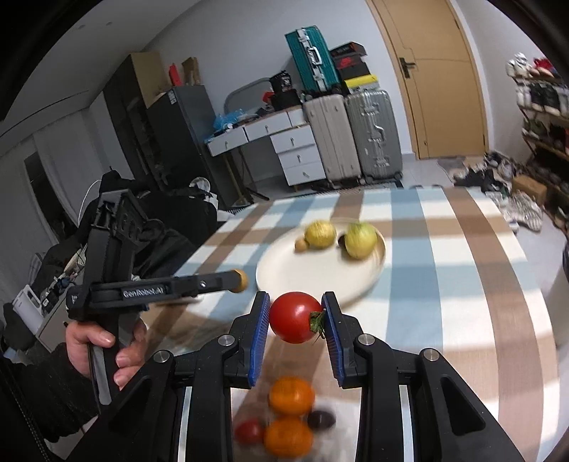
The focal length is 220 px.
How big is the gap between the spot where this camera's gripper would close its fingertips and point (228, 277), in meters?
0.092

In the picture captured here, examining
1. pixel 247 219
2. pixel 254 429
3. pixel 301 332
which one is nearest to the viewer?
pixel 301 332

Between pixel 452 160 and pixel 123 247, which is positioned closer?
pixel 123 247

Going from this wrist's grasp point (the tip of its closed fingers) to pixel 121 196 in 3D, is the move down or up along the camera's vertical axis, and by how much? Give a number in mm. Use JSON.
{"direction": "up", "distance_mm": 75}

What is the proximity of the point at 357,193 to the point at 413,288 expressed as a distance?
0.339 metres

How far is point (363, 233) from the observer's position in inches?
12.10

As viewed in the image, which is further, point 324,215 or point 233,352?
point 324,215

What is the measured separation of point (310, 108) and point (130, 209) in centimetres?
176.0

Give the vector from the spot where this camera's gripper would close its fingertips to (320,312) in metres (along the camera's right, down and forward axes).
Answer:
(0.012, -0.001, -0.018)

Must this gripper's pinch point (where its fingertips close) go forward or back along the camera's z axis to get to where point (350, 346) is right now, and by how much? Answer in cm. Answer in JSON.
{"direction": "back", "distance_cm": 5.5}

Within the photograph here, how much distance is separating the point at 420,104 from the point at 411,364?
7.929 feet

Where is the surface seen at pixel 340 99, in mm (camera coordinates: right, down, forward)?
(362, -1146, 1408)

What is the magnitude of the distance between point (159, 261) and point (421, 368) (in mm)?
787

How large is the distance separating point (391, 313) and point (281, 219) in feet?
1.221

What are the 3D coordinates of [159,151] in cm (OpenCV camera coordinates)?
(-165.9, -116.1, 212.0)

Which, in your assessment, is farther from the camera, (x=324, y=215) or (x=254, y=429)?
(x=324, y=215)

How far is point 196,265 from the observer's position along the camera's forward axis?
1.598 feet

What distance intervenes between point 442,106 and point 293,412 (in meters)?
2.536

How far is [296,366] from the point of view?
0.220 metres

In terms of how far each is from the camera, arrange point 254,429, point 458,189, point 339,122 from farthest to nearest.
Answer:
1. point 339,122
2. point 458,189
3. point 254,429

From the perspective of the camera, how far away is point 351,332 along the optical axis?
84 millimetres

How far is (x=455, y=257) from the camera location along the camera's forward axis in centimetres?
26.4

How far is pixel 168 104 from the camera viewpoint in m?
1.604

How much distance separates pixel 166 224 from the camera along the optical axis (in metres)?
0.748

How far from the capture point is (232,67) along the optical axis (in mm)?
1723

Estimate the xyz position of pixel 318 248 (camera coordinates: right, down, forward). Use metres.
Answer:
(0.041, 0.005, 0.384)

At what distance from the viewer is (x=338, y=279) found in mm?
312
